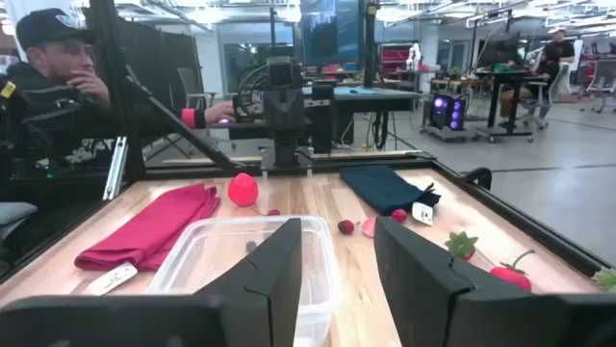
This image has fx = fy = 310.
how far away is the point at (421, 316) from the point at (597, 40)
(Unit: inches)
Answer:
252.4 inches
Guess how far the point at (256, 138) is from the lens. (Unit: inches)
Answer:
44.2 inches
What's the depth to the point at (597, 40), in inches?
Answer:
177.8 inches
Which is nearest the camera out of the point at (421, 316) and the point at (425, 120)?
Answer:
the point at (421, 316)
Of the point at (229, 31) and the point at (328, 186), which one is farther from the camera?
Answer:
the point at (229, 31)
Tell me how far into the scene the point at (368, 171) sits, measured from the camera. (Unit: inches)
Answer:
28.6 inches
